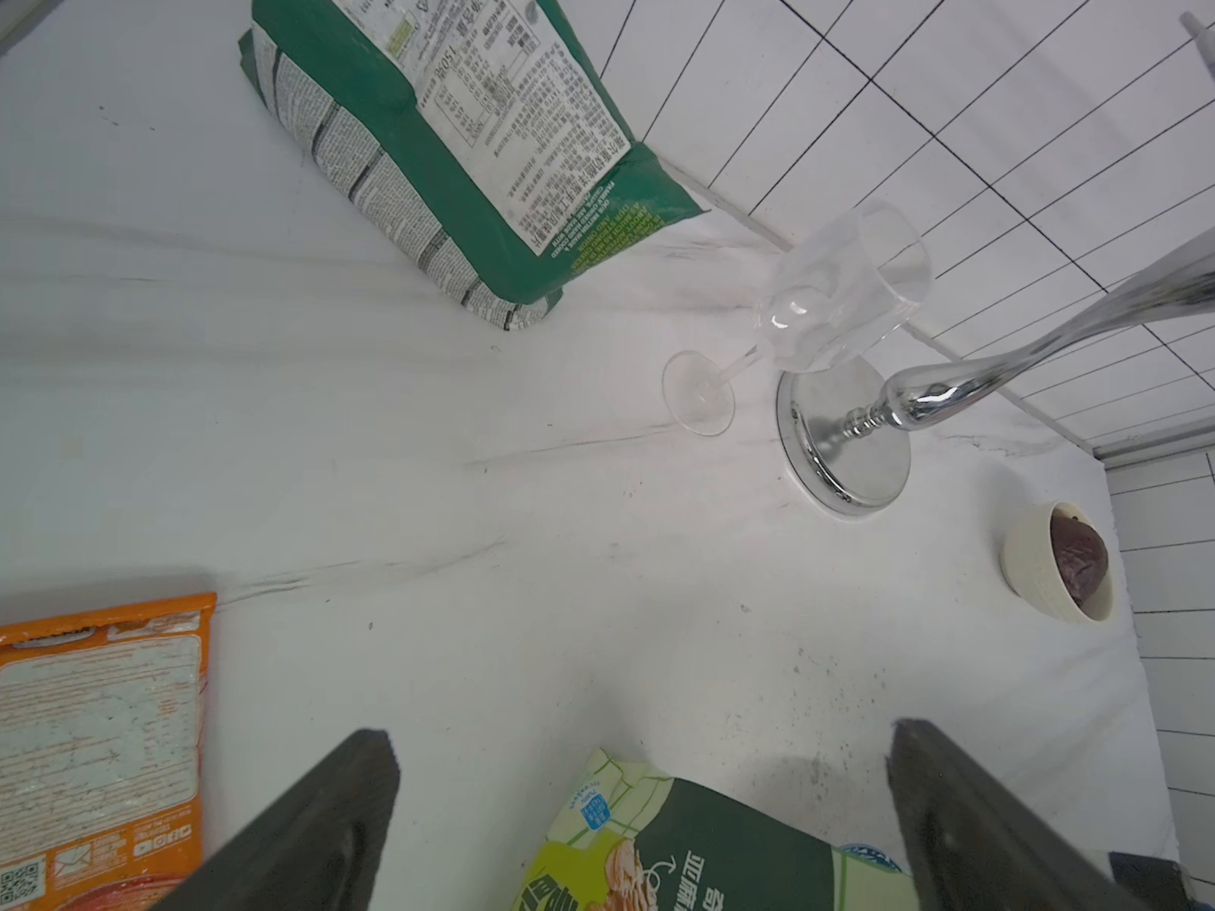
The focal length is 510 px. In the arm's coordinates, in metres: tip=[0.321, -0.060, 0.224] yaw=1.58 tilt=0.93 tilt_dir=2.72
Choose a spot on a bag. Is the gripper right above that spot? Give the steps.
Bag: pixel (446, 104)
Spot straight below the gripper: (425, 688)
Error right in the image ≈ -0.038 m, after correcting for the viewing angle (in raw pixels, the point is right of the landing spot)
Error up in the image ≈ 0.252 m
Image right, in the arm's axes = (cos(yaw), sin(yaw)) = (cos(1.58), sin(1.58)) = (-0.009, 1.000)
Image up, in the arm's axes = (-sin(yaw), cos(yaw)) = (-1.000, -0.009)
Move = error right × image right + error up × image up = -0.038 × (-0.009, 1.000) + 0.252 × (-1.000, -0.009) = (-0.252, -0.040) m
Goal = tip + move = (0.321, -0.060) + (-0.252, -0.040) = (0.069, -0.100) m
Distance to move = √((-0.252)² + (-0.040)²) = 0.255 m
Lined up (within 0.02 m)? 0.255 ≥ 0.02, so no
